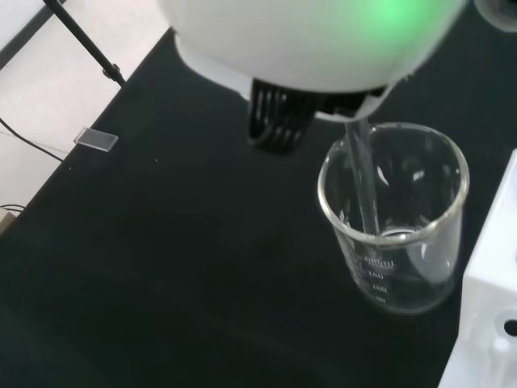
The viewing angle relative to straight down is 39 degrees.
